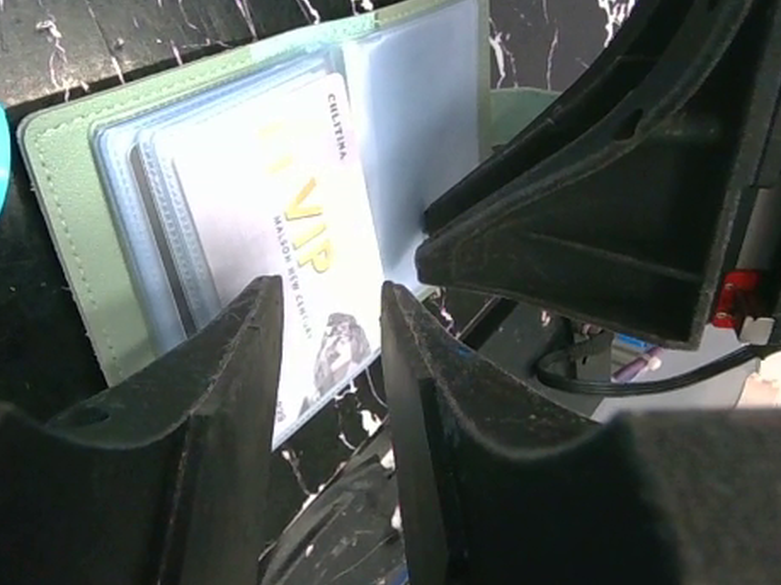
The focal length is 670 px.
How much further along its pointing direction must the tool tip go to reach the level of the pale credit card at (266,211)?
1.0 inches.
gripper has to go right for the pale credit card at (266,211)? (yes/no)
No.
